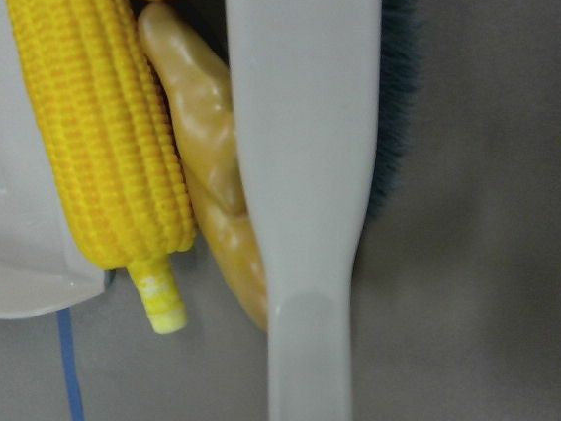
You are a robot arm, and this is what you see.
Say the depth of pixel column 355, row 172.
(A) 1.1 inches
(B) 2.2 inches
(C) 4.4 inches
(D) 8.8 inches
C
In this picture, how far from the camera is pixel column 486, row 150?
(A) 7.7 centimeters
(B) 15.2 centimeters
B
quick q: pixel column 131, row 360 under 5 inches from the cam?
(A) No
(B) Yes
A
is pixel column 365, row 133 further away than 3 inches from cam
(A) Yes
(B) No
A
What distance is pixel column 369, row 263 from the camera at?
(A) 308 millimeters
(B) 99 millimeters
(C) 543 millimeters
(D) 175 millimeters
D
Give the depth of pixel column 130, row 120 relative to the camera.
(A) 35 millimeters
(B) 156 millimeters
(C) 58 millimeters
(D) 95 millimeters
B
